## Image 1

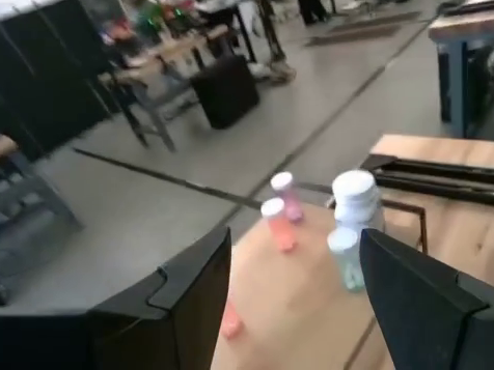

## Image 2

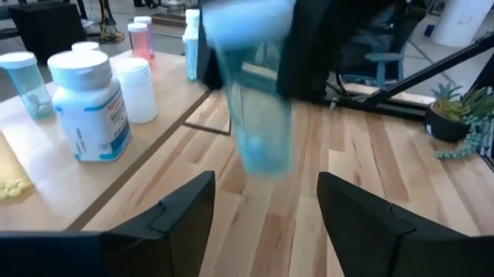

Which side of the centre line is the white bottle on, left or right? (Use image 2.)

Left.

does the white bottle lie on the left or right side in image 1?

Right.

